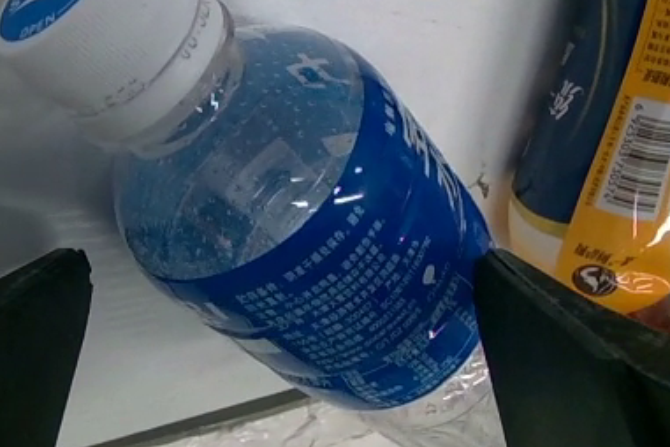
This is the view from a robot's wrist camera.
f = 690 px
Input: How far sideways must you move the gripper to be aligned with the blue-labelled bottle seen at x=289, y=203?
Output: 0.1 inches to the right
